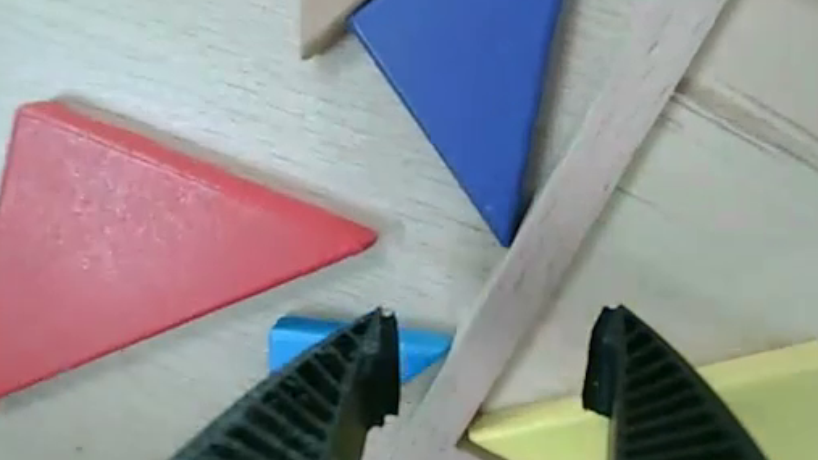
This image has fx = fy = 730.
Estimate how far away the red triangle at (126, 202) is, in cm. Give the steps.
Physical size ≈ 4.6 cm
Edge pixels: (88, 107), (176, 327)
Apparent size = √((176 - 88)² + (327 - 107)²) = 237 px
Distance = focal length · physical size / apparent size = 730 · 4.6 / 237 = 14.2 cm
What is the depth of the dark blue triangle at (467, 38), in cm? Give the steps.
Physical size ≈ 3.4 cm
Edge pixels: (352, 17), (549, 54)
Apparent size = √((549 - 352)² + (54 - 17)²) = 200 px
Distance = focal length · physical size / apparent size = 730 · 3.4 / 200 = 12.4 cm
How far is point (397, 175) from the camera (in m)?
0.139
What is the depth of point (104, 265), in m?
0.145
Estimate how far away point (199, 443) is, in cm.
9.6
